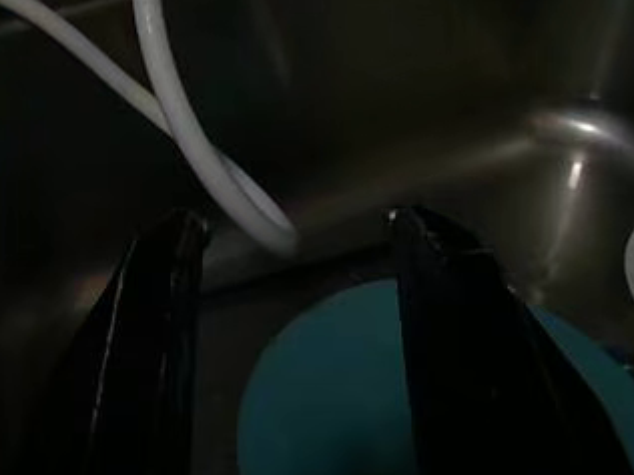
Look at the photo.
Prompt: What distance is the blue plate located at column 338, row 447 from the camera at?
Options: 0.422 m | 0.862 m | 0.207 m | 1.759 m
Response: 0.422 m

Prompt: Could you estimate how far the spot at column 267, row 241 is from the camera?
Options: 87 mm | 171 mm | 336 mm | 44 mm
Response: 336 mm

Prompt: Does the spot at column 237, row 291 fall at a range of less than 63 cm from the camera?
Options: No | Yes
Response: Yes

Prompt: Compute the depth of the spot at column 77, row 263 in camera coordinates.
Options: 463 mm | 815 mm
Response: 463 mm

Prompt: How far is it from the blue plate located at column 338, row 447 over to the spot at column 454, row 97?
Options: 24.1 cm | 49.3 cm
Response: 24.1 cm

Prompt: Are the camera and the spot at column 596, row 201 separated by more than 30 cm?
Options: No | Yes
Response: Yes

